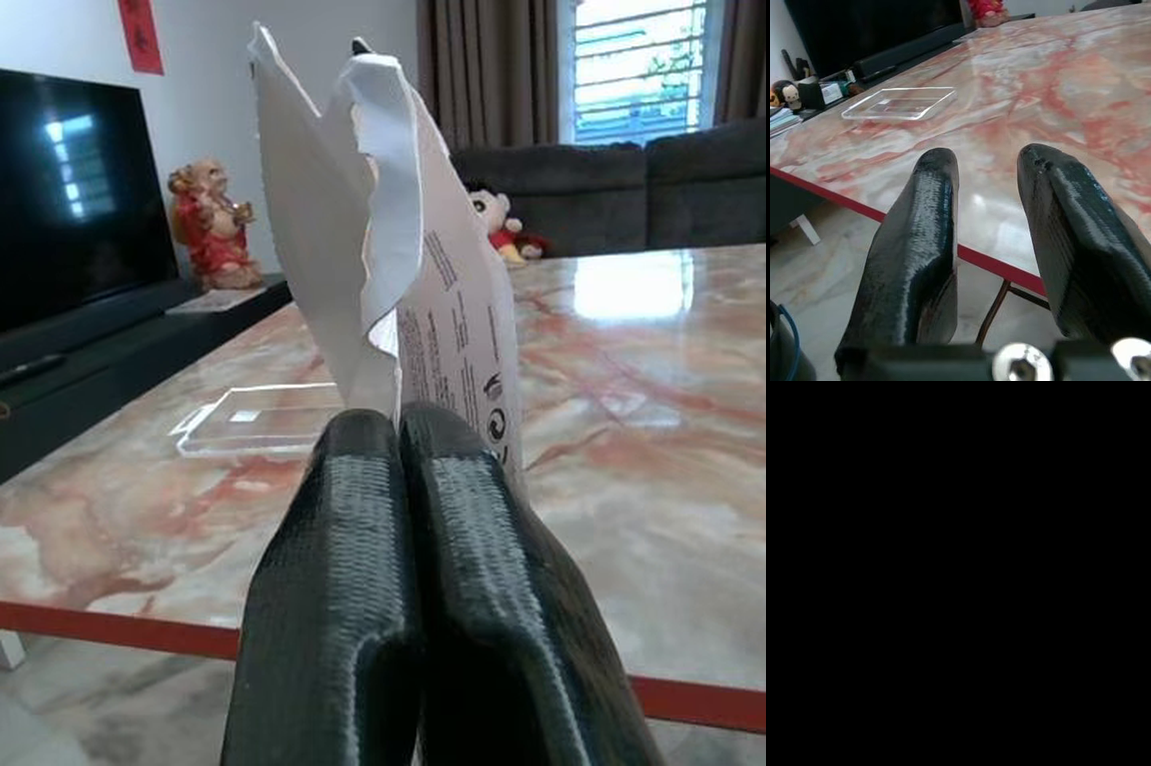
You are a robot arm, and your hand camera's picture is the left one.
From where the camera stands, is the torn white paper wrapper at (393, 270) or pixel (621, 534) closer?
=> torn white paper wrapper at (393, 270)
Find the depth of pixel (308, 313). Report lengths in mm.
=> 158
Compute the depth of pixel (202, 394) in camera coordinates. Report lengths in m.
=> 0.584
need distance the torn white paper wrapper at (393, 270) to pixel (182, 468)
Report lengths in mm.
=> 358
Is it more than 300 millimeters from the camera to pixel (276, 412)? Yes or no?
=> Yes
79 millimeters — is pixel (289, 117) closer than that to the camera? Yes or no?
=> No
